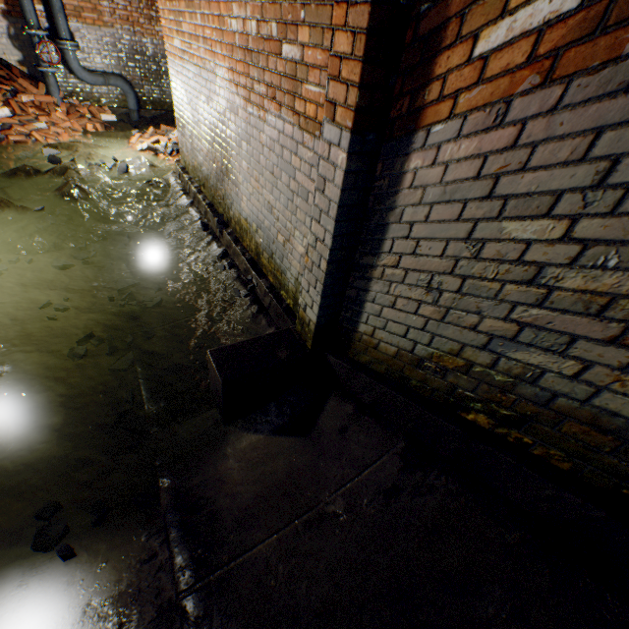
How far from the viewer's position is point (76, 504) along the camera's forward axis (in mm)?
2123

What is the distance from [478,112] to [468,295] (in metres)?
0.73

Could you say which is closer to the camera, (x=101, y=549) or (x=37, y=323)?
(x=101, y=549)

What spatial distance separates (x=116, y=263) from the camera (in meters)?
4.27

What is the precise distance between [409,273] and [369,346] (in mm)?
671

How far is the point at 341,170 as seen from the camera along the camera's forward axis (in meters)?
1.66

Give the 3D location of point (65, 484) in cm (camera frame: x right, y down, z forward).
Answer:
(-183, 125, 231)

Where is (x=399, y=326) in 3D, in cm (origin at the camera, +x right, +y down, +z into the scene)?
(51, 7, 189)

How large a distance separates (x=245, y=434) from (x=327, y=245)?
1545mm

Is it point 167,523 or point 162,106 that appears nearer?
point 167,523

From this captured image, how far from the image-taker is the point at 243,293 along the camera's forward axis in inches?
144

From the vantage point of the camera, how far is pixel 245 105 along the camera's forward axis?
2961 mm

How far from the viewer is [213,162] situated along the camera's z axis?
423cm

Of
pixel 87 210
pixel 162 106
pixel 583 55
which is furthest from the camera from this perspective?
pixel 162 106

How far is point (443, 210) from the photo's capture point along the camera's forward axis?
1.45 meters

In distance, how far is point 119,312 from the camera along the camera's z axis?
12.4ft

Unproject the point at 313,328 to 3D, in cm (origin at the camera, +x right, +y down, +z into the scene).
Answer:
(-1, 11, 240)

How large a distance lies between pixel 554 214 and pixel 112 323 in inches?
160

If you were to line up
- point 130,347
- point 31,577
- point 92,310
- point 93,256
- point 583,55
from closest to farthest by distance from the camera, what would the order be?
point 583,55 < point 31,577 < point 130,347 < point 92,310 < point 93,256

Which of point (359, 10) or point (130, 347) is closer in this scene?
point (359, 10)

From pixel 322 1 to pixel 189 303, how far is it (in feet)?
9.91

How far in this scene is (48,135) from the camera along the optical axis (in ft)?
21.5

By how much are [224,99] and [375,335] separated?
121 inches
